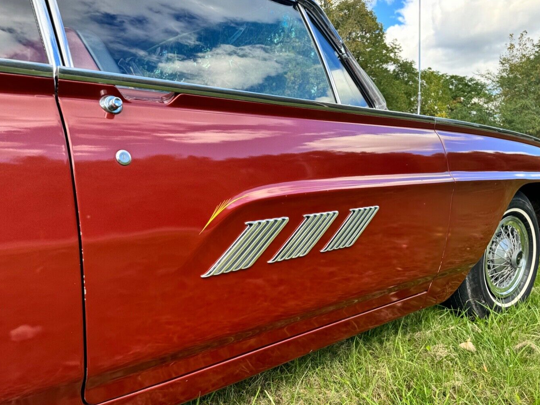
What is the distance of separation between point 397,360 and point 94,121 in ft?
5.28

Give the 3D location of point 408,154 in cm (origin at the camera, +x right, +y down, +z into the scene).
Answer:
(56, -19, 168)

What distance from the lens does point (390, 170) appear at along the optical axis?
1587mm

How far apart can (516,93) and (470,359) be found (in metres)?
36.4

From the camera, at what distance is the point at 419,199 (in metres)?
1.68

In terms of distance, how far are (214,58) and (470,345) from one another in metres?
1.78

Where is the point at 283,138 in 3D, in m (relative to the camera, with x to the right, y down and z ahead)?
(0.04, -0.20, 1.29)

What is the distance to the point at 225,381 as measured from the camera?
1.29 m

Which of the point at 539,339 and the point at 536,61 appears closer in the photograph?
the point at 539,339

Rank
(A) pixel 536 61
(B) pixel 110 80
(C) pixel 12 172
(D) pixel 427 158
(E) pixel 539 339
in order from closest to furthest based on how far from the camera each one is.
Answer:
(C) pixel 12 172, (B) pixel 110 80, (D) pixel 427 158, (E) pixel 539 339, (A) pixel 536 61

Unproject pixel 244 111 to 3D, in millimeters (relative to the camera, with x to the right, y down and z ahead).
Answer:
(-76, -268, 1232)

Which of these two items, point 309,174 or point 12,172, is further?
point 309,174

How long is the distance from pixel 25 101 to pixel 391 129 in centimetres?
127

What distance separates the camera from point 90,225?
2.99ft

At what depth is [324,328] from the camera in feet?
5.04

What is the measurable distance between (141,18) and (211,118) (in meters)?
0.53

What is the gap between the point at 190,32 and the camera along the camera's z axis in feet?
4.94

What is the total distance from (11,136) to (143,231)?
333 mm

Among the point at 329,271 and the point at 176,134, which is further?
the point at 329,271

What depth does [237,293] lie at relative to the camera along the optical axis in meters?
1.18

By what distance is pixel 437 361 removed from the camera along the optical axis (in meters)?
1.89

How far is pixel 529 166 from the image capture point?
2339 mm

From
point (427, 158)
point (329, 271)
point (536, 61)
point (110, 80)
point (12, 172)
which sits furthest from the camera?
point (536, 61)
